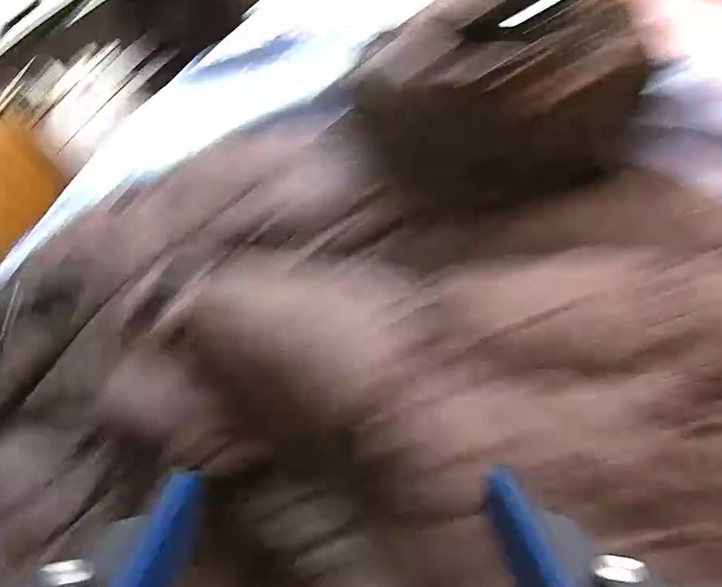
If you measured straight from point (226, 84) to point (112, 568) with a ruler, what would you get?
0.669 m
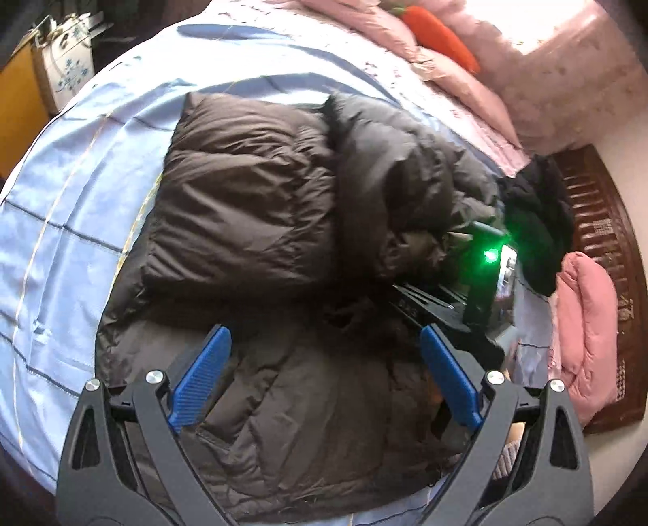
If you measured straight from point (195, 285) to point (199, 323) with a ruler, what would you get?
0.041 m
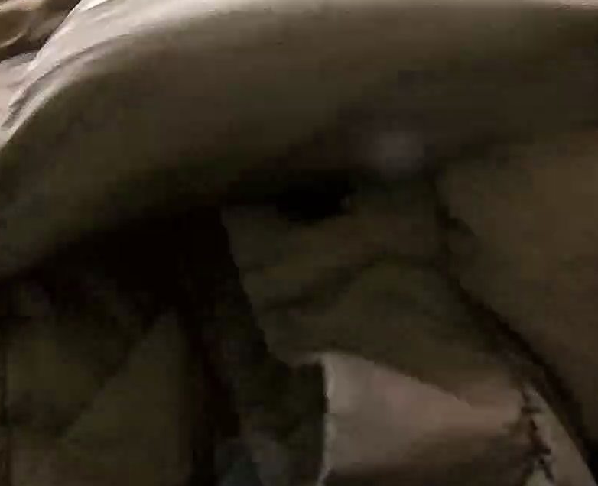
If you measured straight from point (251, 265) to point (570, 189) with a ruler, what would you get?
0.067 m
